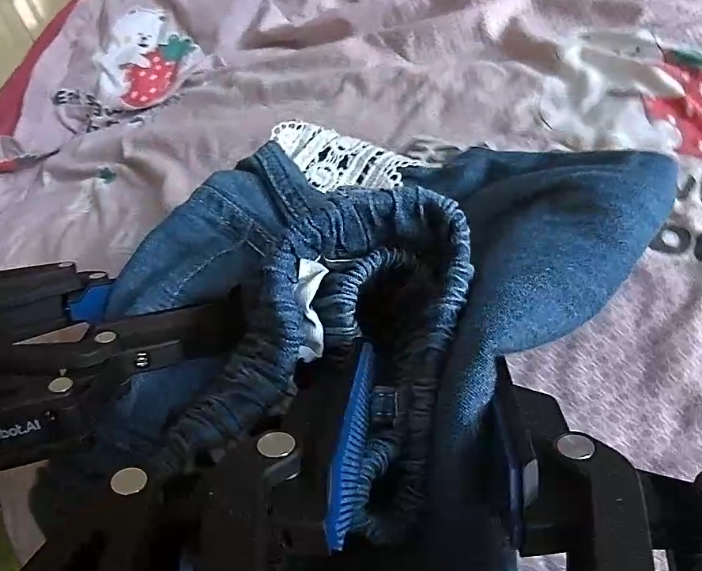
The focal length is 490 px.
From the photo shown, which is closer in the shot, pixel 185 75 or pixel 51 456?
pixel 51 456

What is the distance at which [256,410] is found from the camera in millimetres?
121

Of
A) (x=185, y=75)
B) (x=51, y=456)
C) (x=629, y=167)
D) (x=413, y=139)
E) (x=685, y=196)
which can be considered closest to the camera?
(x=51, y=456)

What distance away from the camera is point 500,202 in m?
0.149

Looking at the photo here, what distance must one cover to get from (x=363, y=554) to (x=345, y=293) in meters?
0.064

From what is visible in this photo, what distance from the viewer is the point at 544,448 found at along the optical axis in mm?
78

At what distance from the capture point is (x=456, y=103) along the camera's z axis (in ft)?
0.891

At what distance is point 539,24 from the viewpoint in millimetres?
298

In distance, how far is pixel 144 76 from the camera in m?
0.509

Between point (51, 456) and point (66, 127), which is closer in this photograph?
point (51, 456)

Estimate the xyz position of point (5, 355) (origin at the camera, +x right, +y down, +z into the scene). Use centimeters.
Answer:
(-9.9, 2.2, 11.2)

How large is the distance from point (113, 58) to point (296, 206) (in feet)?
1.676

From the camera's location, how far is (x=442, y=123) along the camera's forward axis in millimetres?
266

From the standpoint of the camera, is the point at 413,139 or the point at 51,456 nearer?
the point at 51,456

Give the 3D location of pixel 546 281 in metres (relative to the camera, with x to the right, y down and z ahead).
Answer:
(0.049, 0.000, 0.115)

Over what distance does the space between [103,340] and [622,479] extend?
0.431ft

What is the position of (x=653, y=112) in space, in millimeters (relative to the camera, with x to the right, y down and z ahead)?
(154, -87, 204)

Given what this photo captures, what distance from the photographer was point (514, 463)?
0.075 m

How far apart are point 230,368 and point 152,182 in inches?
11.64

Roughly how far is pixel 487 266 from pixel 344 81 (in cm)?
26.4

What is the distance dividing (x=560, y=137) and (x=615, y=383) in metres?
0.134

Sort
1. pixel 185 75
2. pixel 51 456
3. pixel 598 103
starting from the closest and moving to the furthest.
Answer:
1. pixel 51 456
2. pixel 598 103
3. pixel 185 75

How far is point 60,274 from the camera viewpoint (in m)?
0.175
